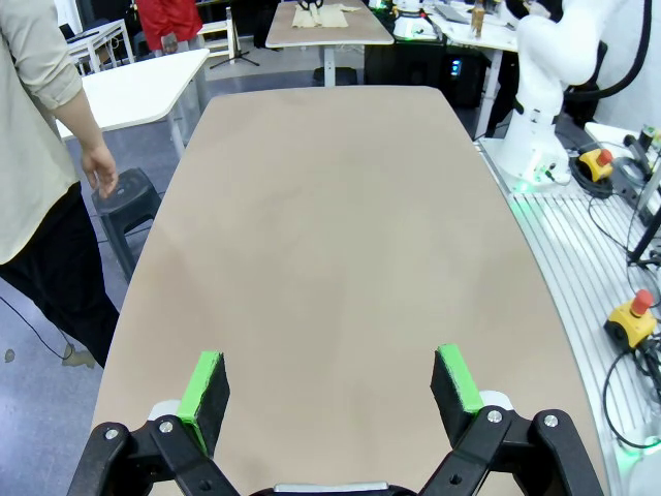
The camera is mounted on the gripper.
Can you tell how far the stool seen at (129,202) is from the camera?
136.7 cm
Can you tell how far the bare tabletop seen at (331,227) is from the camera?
56.1 cm
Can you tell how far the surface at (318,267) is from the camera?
51.1 cm
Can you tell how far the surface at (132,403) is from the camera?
37.9 cm
